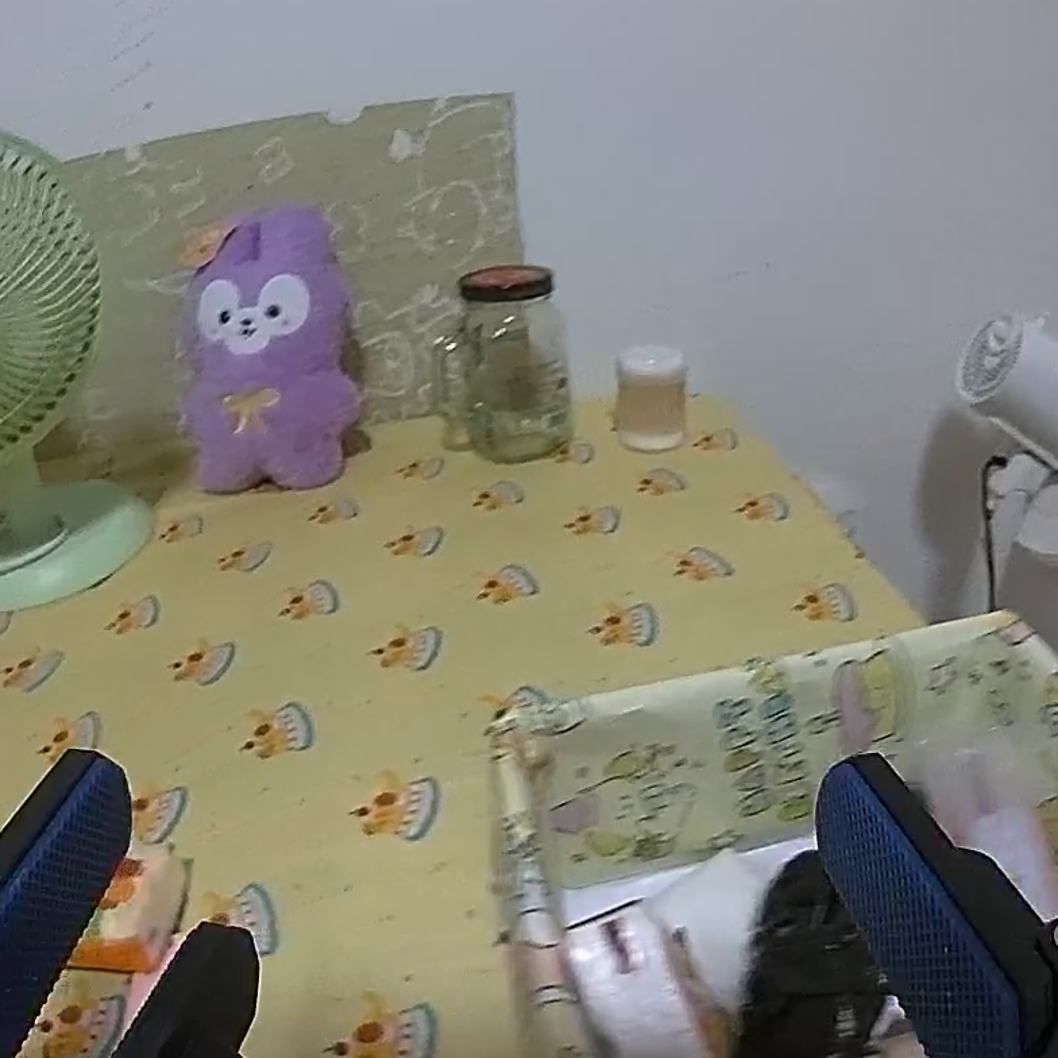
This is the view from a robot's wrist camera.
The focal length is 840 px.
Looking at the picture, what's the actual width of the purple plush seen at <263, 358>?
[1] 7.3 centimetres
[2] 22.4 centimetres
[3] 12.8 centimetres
3
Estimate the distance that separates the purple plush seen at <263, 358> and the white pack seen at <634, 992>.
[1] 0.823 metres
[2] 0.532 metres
2
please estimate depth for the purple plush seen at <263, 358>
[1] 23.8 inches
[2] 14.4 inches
1
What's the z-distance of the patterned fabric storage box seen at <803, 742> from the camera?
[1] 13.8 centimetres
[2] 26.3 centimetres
2
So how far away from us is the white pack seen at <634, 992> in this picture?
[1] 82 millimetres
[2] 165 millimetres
2
